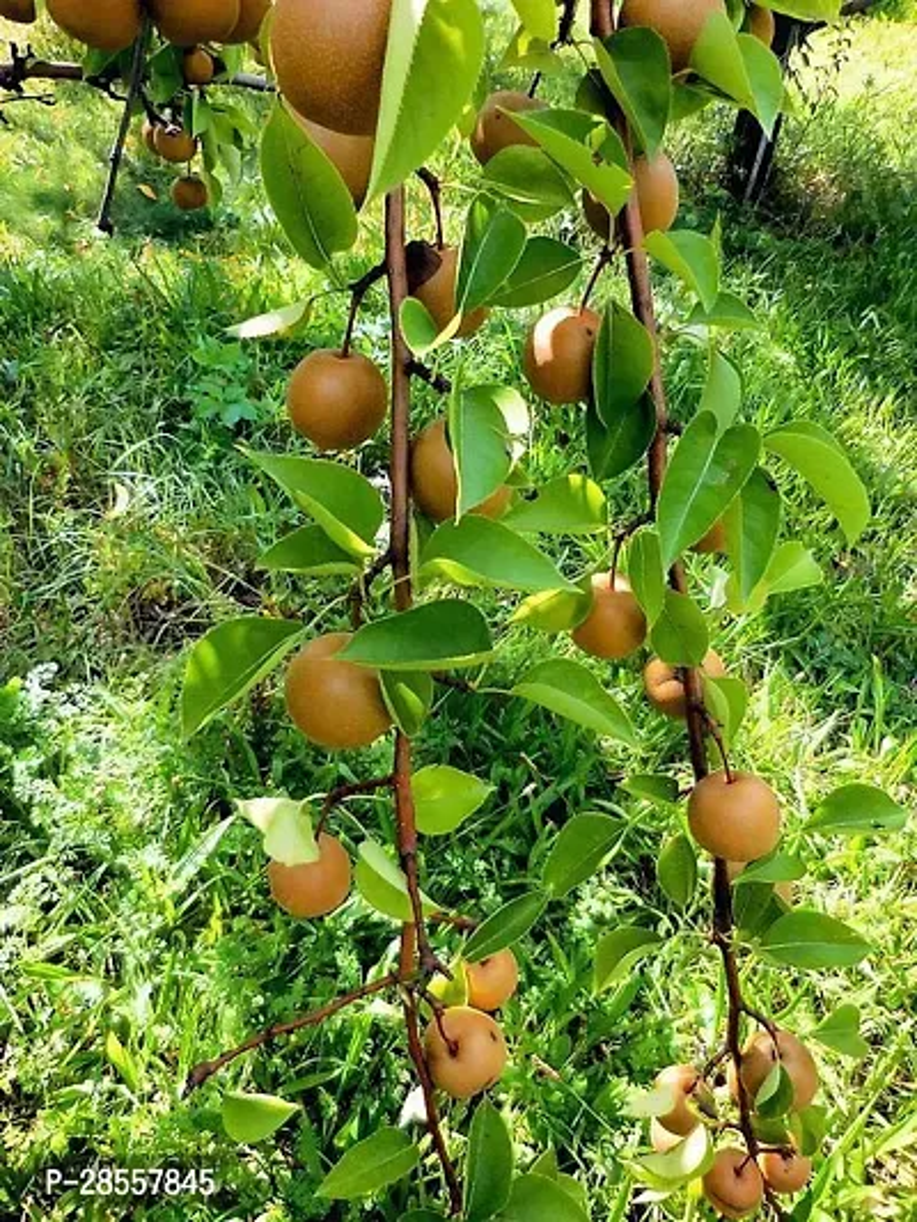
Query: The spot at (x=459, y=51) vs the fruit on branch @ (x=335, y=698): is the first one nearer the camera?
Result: yes
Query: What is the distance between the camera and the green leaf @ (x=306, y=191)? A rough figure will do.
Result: Around 101 centimetres.
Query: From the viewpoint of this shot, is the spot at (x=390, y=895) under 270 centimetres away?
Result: yes
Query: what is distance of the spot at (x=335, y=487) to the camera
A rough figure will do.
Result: Roughly 105 centimetres.
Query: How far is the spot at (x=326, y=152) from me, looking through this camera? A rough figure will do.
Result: Roughly 99 centimetres from the viewpoint.
